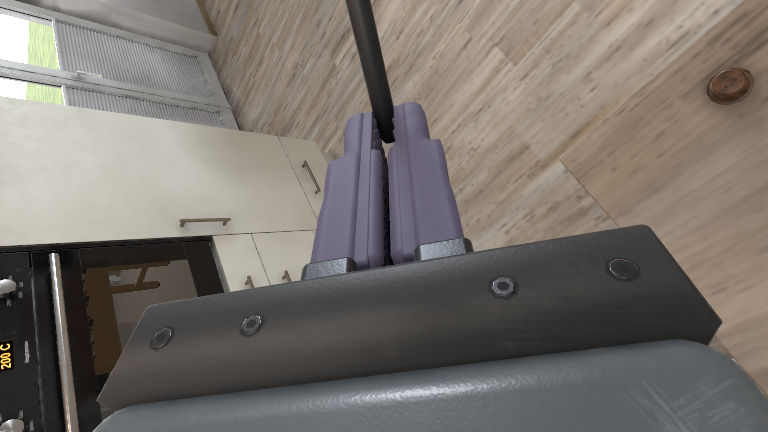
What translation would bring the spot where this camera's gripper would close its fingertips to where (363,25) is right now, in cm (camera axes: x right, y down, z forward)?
(-0.9, -3.2, -2.5)

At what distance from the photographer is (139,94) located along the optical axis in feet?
8.698

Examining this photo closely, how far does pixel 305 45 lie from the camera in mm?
2456

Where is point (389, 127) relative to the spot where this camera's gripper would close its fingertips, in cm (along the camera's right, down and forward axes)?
(-0.1, -0.3, -1.0)

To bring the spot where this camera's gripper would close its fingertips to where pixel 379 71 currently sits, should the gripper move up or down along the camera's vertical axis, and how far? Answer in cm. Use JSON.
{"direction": "up", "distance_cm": 2.0}

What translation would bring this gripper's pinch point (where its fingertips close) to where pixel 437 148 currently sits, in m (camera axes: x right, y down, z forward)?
(0.013, 0.010, -0.039)

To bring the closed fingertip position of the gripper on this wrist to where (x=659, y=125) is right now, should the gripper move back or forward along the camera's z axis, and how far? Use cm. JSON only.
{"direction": "forward", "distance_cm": 27.1}

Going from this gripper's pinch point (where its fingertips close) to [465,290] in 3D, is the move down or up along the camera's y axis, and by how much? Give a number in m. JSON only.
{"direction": "down", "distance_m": 0.042}

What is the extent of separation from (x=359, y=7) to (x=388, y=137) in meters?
0.044

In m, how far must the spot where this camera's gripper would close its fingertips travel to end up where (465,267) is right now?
0.094

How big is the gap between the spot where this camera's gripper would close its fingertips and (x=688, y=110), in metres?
0.414

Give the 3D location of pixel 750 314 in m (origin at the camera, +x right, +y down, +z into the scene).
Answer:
(0.357, 0.096, 0.374)

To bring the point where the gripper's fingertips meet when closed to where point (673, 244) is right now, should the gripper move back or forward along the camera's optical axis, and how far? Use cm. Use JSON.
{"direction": "forward", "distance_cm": 26.5}

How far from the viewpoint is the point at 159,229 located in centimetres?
127.8

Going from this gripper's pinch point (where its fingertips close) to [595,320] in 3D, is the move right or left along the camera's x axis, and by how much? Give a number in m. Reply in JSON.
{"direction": "right", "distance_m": 0.027}

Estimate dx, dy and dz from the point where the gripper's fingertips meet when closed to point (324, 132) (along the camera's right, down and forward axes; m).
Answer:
(-0.364, -0.477, 2.183)

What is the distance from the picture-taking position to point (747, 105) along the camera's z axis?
0.373m

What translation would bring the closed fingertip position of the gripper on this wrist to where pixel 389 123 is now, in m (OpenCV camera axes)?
(-0.001, -0.004, -0.010)
